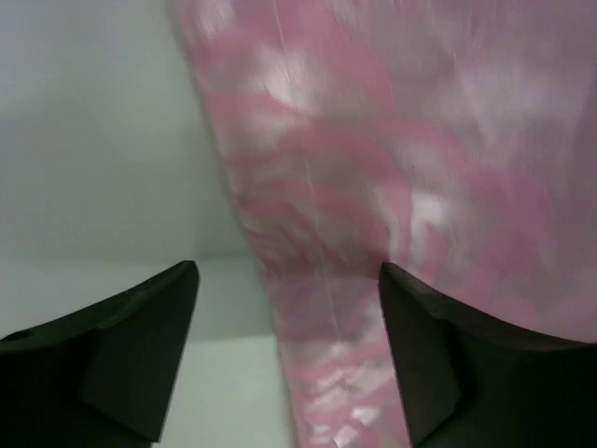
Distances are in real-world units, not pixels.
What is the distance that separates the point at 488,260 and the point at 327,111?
0.088 m

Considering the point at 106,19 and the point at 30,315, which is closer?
the point at 106,19

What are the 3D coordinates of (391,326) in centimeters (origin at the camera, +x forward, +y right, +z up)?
(12.7, 3.2, -3.4)

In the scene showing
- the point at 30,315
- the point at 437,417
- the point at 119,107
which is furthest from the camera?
the point at 30,315

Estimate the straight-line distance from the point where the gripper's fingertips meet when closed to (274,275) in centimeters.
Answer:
0.6

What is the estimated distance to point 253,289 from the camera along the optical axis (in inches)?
6.05

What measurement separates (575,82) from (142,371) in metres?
0.152

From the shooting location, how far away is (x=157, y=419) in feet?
0.357

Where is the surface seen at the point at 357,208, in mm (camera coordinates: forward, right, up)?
(133, 21, 7)

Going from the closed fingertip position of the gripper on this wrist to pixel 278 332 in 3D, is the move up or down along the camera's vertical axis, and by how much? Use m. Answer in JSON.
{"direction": "down", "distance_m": 0.031}

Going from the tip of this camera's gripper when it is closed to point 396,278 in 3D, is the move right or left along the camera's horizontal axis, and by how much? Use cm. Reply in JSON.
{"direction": "right", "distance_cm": 3.8}

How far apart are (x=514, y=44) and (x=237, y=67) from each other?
0.081 metres

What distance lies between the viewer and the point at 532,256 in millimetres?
143

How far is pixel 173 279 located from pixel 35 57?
0.079 m

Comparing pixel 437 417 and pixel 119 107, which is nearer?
pixel 437 417

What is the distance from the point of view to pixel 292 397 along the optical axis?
191 mm

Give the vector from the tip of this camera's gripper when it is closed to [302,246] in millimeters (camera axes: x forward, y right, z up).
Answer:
(-7, 7, 9)

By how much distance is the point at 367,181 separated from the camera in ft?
0.418

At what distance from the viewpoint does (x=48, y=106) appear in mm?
115

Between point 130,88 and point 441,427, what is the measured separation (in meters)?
0.127

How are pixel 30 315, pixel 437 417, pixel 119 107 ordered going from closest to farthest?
1. pixel 437 417
2. pixel 119 107
3. pixel 30 315

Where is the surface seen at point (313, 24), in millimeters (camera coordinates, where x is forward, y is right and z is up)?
(102, 4, 58)

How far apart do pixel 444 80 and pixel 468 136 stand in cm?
2.1

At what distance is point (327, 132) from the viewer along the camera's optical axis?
4.66 inches

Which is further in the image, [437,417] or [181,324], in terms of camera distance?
[181,324]

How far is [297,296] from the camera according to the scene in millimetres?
156

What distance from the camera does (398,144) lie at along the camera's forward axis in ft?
0.394
